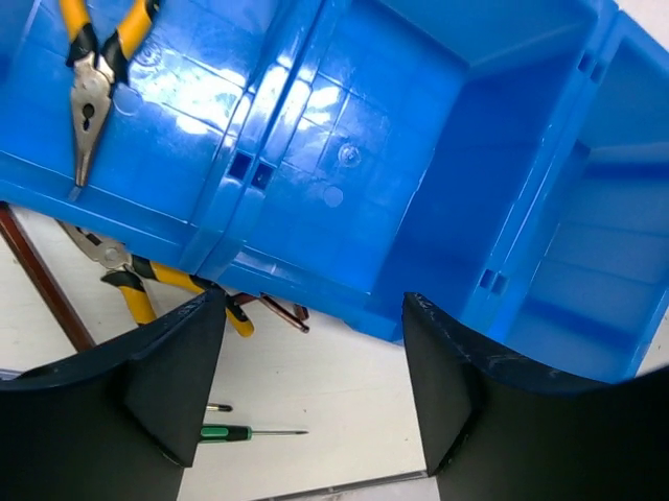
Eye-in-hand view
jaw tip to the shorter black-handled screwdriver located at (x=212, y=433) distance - 22.0 cm
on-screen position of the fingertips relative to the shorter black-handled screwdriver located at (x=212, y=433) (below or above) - above
